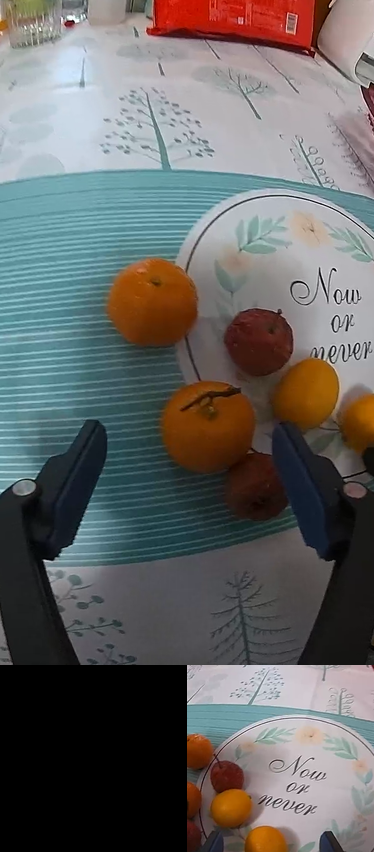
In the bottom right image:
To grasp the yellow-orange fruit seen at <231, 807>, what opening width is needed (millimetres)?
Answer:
36 millimetres.
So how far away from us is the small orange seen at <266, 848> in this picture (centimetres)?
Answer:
12.9 centimetres.
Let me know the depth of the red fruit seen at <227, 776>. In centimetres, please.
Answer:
16.9 centimetres.
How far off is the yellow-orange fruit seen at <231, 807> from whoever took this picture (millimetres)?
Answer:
150 millimetres.
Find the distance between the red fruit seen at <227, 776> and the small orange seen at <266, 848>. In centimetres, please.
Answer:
7.5 centimetres.
